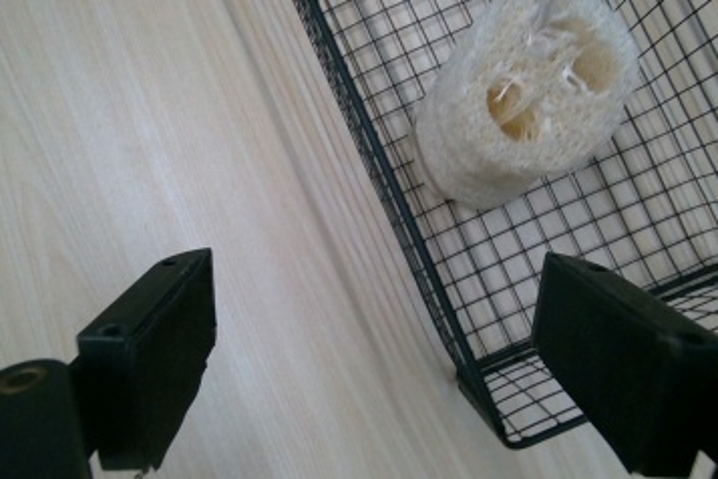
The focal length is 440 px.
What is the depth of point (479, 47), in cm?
14.2
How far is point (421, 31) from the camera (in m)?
0.230
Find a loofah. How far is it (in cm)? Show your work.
Position in the image: (519, 111)
Opposite edges: (456, 50), (592, 151)
Apparent size = √((592 - 456)² + (151 - 50)²) = 169 px
Actual size ≈ 5.7 cm
Depth = focal length × actual size / apparent size = 440 × 5.7 / 169 = 14.8 cm
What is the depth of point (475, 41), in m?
0.142
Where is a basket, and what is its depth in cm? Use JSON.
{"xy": [650, 214], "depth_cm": 21.7}
